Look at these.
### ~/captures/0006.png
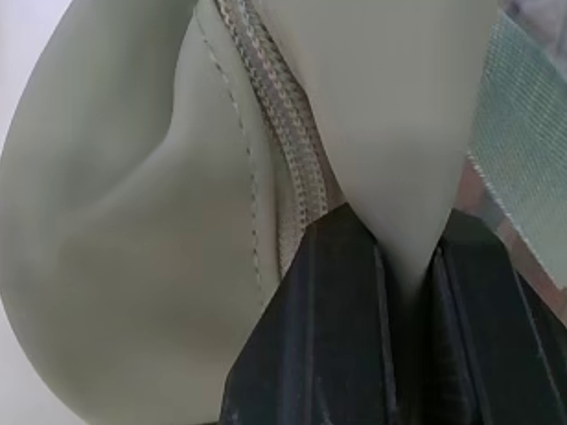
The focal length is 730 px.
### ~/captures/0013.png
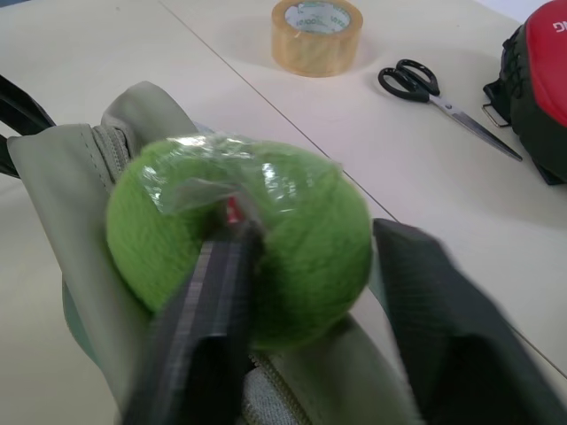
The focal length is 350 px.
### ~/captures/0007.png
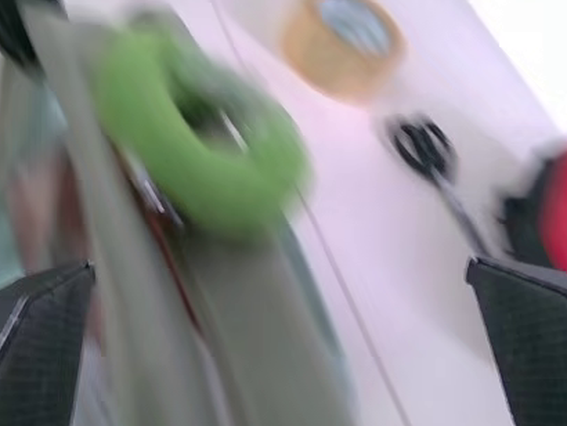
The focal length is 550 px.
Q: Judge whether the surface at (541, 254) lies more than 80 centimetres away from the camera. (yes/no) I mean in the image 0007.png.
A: no
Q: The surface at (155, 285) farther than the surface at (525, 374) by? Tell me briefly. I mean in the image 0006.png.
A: 4.5 centimetres behind.
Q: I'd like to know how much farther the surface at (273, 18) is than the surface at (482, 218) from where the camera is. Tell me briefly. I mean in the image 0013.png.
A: Around 8.7 centimetres deeper.
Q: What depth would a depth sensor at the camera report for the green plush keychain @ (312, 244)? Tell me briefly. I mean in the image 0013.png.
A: Around 8.5 centimetres.
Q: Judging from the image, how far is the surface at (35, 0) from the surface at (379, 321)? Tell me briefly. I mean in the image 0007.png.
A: approx 28.5 centimetres
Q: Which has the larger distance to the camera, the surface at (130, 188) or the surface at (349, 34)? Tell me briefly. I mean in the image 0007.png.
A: The surface at (349, 34) is further away.
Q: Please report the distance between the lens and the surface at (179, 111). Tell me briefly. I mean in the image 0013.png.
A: About 15.8 centimetres.
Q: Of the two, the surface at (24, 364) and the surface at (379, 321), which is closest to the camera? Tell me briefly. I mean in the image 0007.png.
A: The surface at (24, 364), I think.
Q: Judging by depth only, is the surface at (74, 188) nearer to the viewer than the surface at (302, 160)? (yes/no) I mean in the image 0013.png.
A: no
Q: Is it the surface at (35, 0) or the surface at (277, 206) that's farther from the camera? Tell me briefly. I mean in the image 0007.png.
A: The surface at (35, 0) is the more distant one.
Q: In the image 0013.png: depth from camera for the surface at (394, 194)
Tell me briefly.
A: Depth: 31.1 centimetres.
